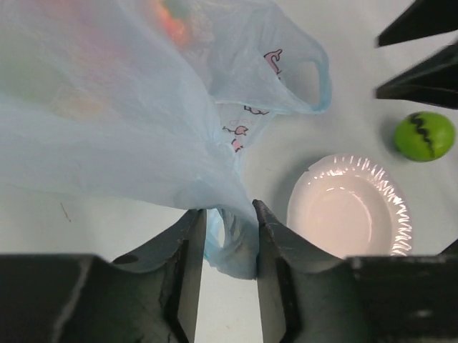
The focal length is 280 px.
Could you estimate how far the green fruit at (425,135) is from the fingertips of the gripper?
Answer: Estimated at 41.5cm.
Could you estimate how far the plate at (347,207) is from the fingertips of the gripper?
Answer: Estimated at 32.2cm.
